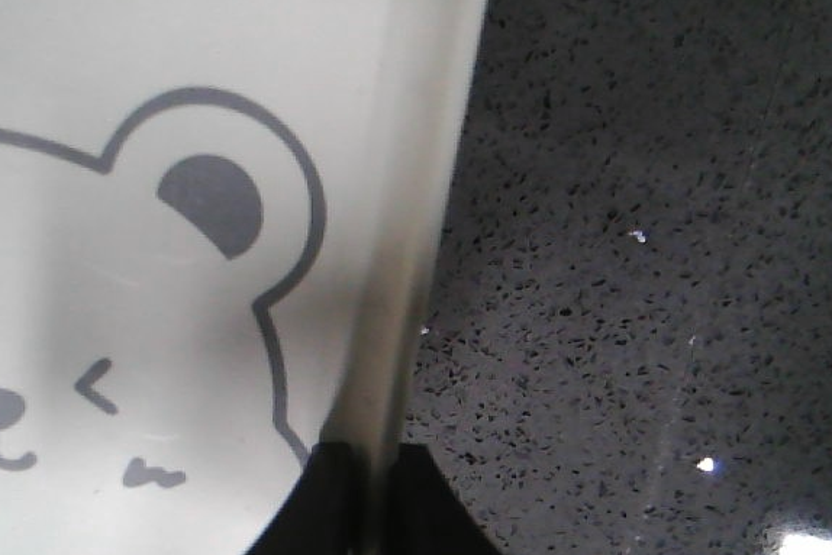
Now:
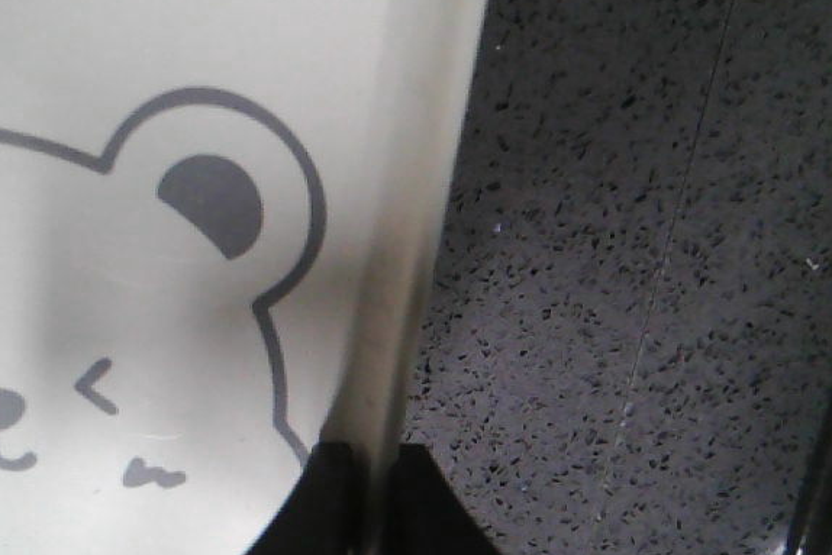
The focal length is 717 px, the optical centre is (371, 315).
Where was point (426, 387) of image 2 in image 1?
[545, 123]
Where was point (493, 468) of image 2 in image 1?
[611, 215]
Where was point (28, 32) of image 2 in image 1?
out of view
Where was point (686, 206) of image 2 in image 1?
out of view
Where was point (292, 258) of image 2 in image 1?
moved
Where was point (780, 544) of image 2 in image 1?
out of view
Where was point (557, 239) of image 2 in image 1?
out of view
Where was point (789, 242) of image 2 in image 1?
out of view
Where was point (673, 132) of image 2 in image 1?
out of view
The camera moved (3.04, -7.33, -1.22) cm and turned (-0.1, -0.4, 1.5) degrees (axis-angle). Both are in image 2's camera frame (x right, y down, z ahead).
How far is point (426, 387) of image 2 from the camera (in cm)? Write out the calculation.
Match in image 1: (545, 123)
Lens distortion: small
With the camera's turn undone = (545, 123) rotated by (0.1, 0.4, -1.5) degrees = (545, 117)
Parallax in y = 117 - 387 = -270 px
Pixels from centre = 117 - 315 = -198 px
Depth = (focal length · move down - pixels from centre · move ahead) / parallax = (717 · (-7.33) - (-198) · (-1.22)) / (-270) = (-5255.61 - 241.56) / (-270) = -5497.17 / (-270) = 20.4 cm
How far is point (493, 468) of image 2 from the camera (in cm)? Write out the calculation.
Match in image 1: (611, 215)
Lens distortion: small
With the camera's turn undone = (611, 215) rotated by (0.1, 0.4, -1.5) degrees = (614, 207)
Parallax in y = 207 - 468 = -261 px
Pixels from centre = 207 - 315 = -108 px
Depth = (focal length · move down - pixels from centre · move ahead) / parallax = (717 · (-7.33) - (-108) · (-1.22)) / (-261) = (-5255.61 - 131.76) / (-261) = -5387.37 / (-261) = 20.6 cm
